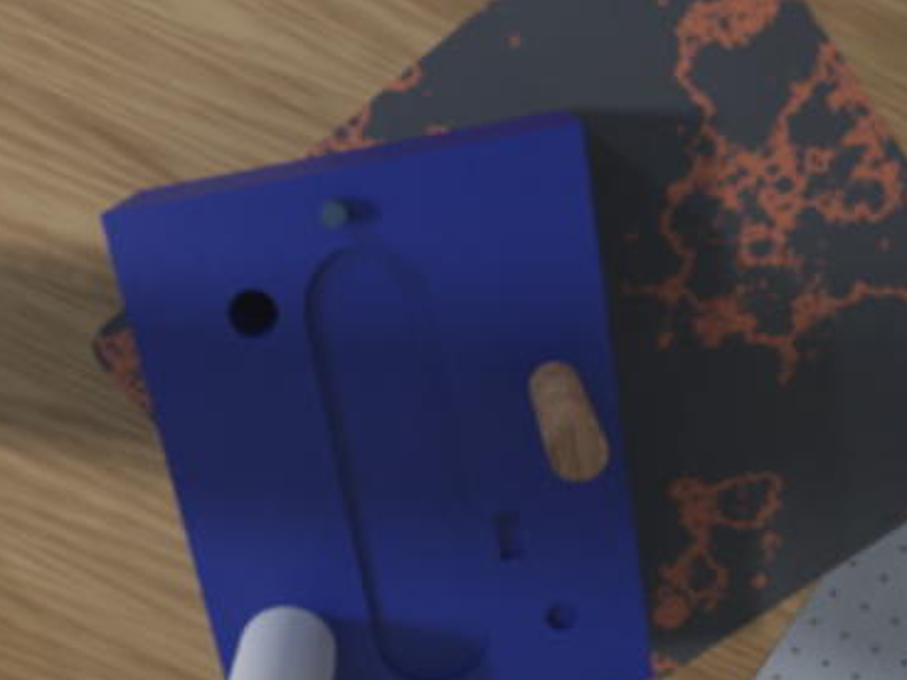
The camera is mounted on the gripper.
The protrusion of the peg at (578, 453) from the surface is 7.0 cm.
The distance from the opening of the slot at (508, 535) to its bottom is 0.4 cm.
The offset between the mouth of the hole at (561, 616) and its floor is 0.5 cm.
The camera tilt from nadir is 15°.
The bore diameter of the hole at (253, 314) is 1.8 cm.
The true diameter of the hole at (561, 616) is 1.2 cm.
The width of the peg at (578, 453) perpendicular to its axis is 1.8 cm.
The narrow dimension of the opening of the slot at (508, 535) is 0.9 cm.
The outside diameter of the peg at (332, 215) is 0.8 cm.
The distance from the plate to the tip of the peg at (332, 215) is 1.3 cm.
